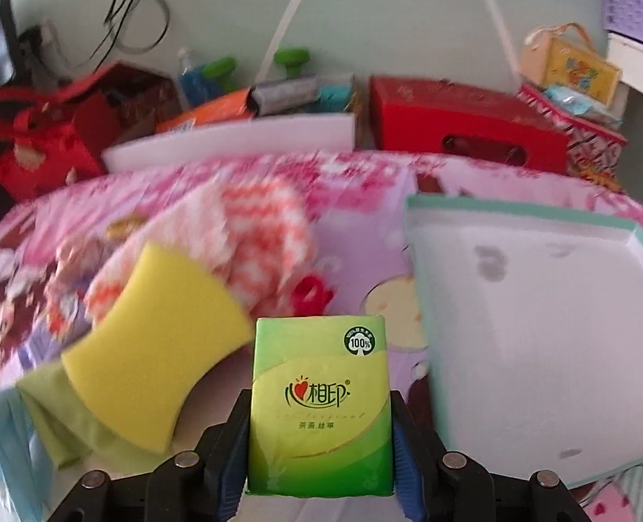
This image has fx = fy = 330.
what is distance of the green cloth at 56,416 to the camera
In metres, please. Round it. Number only.
0.13
which of point 232,239 and point 268,52 does the camera see from farther away
point 268,52
What depth does the camera see point 557,242 at in metres? Round it. Number only.
0.26
Find the distance between point 557,242 and the green cloth at 56,416. In metres, please. Round it. Number only.
0.42
Is point 166,501 less than 0.03 metres away from where the picture was taken? (Y/N)
N
What depth does the camera see point 477,171 at in metres? Round it. Number only.
0.35
how far away is point 327,114 from the camera in this shot
In metres, please. Round it. Number only.
0.56
Depth of point 430,124 from the viewer in metres? Round it. Number only.
0.44
